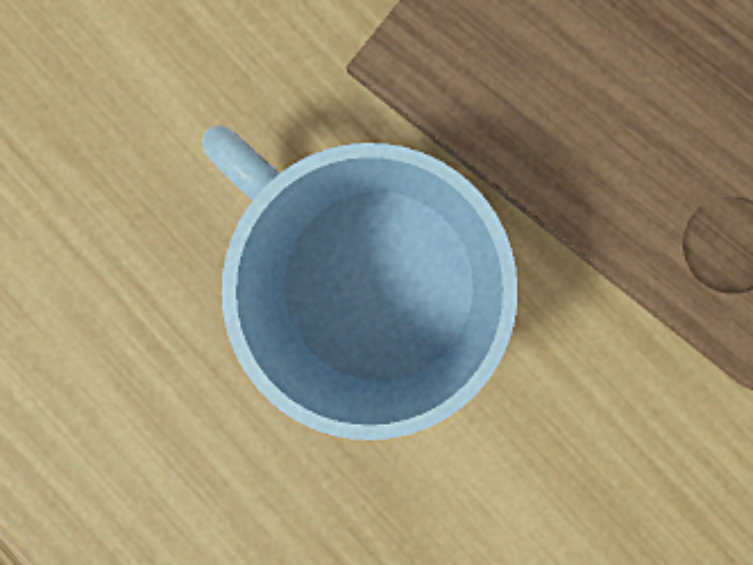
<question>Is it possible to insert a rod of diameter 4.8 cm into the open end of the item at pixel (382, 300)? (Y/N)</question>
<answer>Y</answer>
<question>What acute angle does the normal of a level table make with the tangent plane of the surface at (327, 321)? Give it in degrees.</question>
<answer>Approx. 90 degrees</answer>
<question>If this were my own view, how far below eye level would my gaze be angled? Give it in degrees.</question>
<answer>Approx. 88 degrees</answer>
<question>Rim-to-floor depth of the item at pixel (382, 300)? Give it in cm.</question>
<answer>Approx. 7.3 cm</answer>
